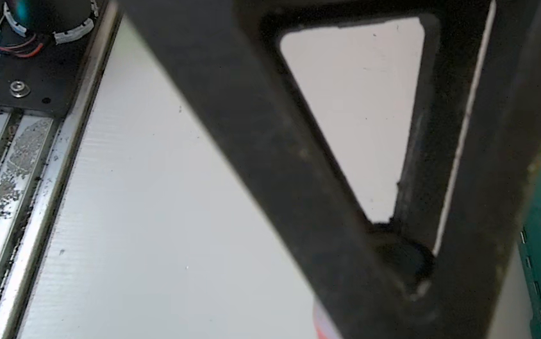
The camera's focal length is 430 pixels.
What is the distance between the camera and the surface at 29,87, in cm? Number only.
44.4

please estimate depth for the surface at 66,328
Report lengths in cm. Number only.
37.7

Along the optical axis, what's the offset from the surface at 448,205 to the surface at 132,281, in cm? Number only.
33.1

If I'm looking through this camera, how far away is the surface at 65,308, in cm? Number only.
38.2

Let me know the depth of the surface at 55,186. Report lengths in cm. Number only.
42.0

